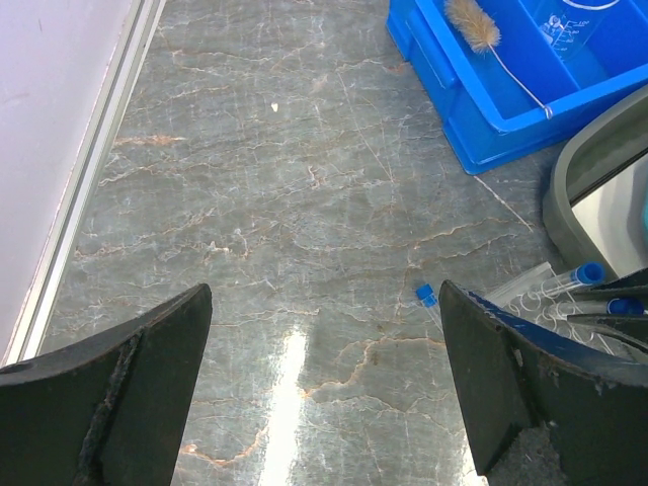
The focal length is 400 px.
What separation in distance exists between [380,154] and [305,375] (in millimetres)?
206

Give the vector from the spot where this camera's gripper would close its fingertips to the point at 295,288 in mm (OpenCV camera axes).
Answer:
(-28, 18, 190)

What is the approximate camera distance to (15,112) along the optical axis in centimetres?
35.3

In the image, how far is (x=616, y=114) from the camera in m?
0.299

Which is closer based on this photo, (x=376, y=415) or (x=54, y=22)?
(x=376, y=415)

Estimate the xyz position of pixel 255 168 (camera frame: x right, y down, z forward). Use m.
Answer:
(-0.069, -0.071, 0.371)

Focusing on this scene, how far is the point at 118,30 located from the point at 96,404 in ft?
1.600

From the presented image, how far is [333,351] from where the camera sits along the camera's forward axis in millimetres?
324

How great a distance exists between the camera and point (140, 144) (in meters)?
0.385

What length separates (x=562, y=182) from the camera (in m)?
0.287

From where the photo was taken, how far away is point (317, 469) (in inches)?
11.89

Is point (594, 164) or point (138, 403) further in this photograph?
point (594, 164)

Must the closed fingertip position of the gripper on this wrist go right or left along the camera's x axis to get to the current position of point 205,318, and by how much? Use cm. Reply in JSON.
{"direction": "left", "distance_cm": 4.3}

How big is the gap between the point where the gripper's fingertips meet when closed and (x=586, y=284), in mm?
190

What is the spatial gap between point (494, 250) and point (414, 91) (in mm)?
171

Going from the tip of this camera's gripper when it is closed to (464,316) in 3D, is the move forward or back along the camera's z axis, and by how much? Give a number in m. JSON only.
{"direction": "back", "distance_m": 0.027}

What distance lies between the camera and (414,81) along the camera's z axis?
387 millimetres

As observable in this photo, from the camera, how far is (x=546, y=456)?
3.01 inches

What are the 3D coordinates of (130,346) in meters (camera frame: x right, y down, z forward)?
(-0.046, 0.023, 0.090)

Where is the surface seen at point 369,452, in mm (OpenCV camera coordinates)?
(30, 160, 303)

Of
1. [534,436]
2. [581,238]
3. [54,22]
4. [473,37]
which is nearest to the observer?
[534,436]

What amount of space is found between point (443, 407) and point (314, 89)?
310mm

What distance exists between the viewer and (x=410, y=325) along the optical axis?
32.7 centimetres

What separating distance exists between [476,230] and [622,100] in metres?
0.145

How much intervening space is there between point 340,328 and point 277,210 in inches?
4.68

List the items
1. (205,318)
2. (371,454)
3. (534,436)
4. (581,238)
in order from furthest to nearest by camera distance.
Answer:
(371,454) > (581,238) > (205,318) > (534,436)

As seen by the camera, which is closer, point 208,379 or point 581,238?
point 581,238
